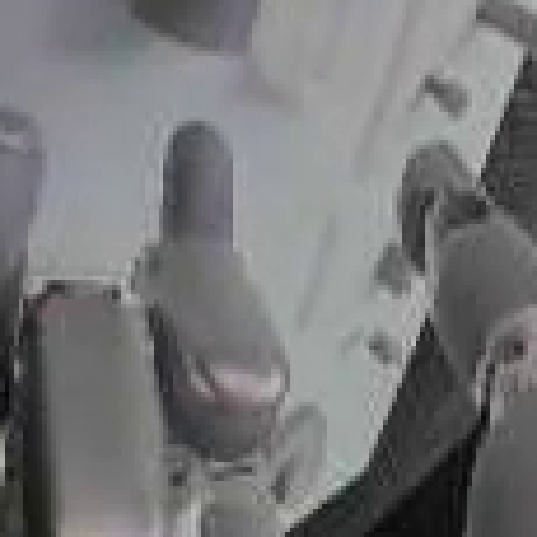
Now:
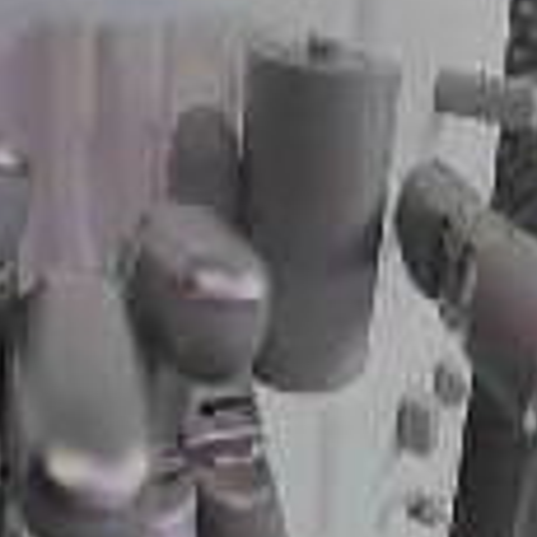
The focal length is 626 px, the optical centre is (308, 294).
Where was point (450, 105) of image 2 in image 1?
[488, 17]
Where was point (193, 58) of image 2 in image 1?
out of view
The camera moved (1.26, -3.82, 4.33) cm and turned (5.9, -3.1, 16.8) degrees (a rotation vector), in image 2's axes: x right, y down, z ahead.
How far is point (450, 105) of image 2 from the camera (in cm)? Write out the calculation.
In image 1: (488, 17)
Lens distortion: too large to triangulate
Depth by eye ≈ 24.1 cm
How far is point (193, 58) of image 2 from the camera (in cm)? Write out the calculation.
In image 1: out of view, so can't triangulate
Depth by eye ≈ 14.8 cm
